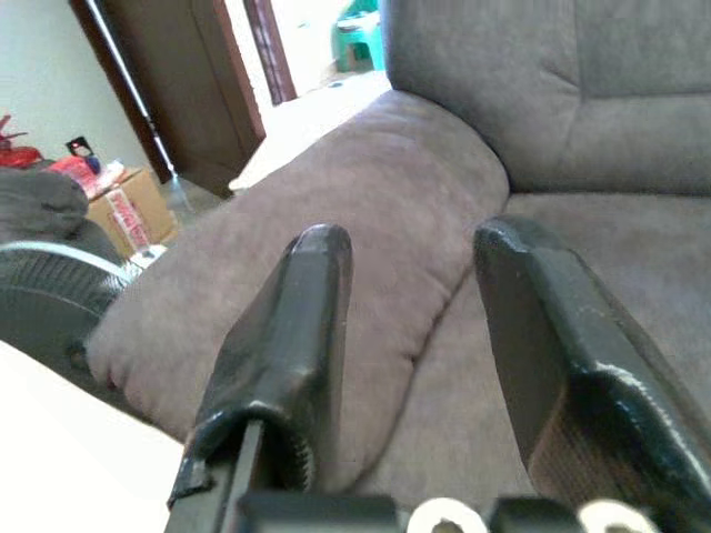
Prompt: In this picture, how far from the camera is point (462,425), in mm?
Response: Close to 368 mm.

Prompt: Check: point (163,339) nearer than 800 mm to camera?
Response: Yes

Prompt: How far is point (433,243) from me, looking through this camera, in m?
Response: Looks like 0.474 m.

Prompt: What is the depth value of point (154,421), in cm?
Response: Somewhere near 34.5 cm.

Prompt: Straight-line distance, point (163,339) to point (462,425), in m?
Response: ~0.249 m

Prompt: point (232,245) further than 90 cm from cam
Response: No

